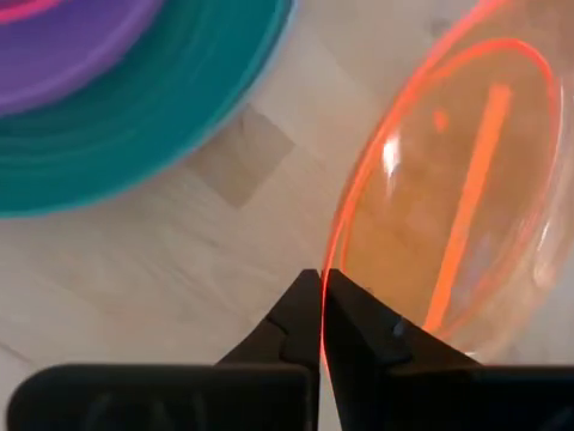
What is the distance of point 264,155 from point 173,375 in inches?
7.14

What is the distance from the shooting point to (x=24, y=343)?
20.7 cm

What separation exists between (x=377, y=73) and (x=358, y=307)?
6.53 inches

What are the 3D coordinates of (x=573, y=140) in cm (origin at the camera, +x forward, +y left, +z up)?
(23.7, -17.4, 4.5)

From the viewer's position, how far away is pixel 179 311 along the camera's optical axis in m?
0.22

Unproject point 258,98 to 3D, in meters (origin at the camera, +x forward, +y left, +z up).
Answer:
(0.204, 0.015, 0.061)

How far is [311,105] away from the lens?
20.9 centimetres

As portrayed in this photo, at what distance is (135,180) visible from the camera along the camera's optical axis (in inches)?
6.51

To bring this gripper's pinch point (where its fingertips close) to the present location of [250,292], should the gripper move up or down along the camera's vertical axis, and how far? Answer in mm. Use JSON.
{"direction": "down", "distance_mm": 25}

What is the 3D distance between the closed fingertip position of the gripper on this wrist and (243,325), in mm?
130

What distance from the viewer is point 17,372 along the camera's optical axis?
0.21 metres

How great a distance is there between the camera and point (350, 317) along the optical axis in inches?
2.96

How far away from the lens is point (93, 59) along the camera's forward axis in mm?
153

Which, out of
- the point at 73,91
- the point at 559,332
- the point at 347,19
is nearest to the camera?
the point at 73,91

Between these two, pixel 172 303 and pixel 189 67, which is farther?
pixel 172 303

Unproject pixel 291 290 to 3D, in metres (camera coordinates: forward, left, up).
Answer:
(0.090, -0.001, -0.017)

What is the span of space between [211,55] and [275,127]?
0.06m

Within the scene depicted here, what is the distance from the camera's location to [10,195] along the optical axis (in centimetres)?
16.0

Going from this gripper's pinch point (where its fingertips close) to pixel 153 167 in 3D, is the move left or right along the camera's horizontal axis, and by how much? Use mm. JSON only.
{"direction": "left", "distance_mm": 66}

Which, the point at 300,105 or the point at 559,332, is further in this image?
the point at 559,332

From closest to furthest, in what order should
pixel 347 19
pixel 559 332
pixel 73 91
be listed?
1. pixel 73 91
2. pixel 347 19
3. pixel 559 332

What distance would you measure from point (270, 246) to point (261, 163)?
0.153 ft

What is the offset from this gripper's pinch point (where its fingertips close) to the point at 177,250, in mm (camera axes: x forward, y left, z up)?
(102, 69, 0)

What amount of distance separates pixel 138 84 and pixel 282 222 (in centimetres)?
10.1

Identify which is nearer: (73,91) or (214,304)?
(73,91)

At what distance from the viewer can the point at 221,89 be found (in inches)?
6.53

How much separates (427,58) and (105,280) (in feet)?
0.70
